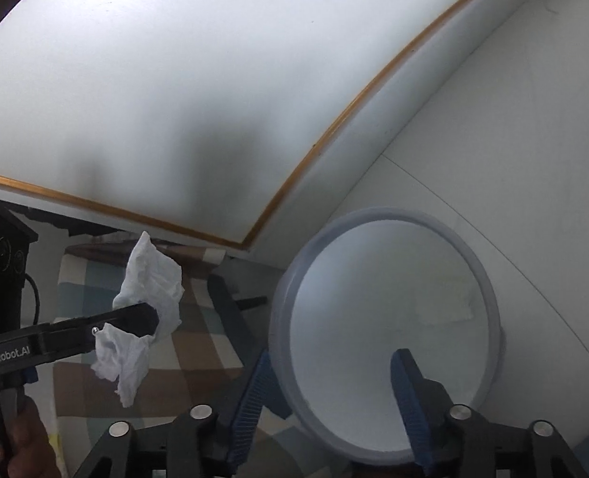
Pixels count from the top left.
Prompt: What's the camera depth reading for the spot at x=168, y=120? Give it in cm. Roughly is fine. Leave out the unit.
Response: 32

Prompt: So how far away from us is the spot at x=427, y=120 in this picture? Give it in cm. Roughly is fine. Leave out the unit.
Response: 46

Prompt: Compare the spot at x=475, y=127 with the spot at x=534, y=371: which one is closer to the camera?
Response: spot at x=534, y=371

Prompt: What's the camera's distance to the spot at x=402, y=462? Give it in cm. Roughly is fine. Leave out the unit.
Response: 14

